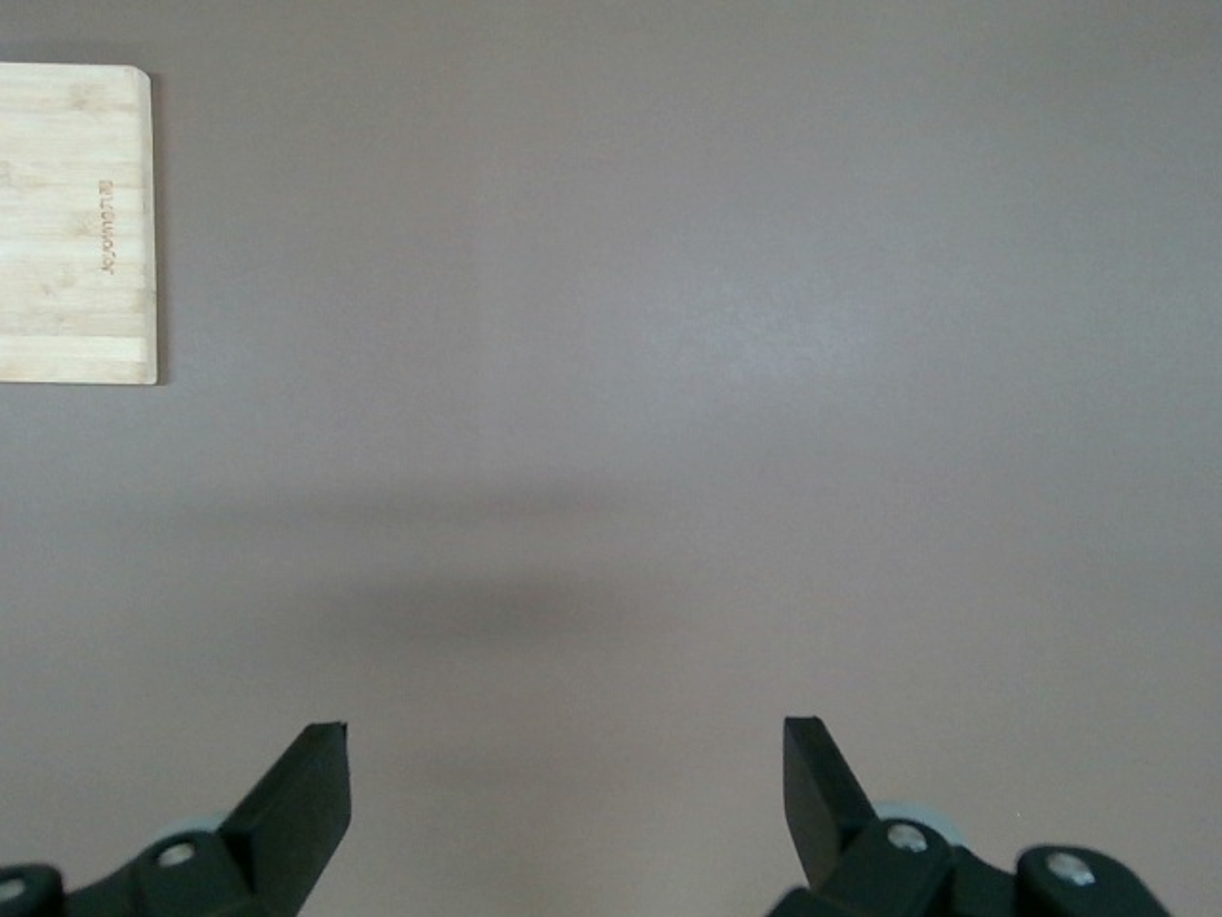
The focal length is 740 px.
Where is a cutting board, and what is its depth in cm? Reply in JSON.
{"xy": [79, 266], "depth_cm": 55.7}
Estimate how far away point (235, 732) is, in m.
0.60
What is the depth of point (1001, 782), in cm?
59.1
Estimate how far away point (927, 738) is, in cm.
58.9
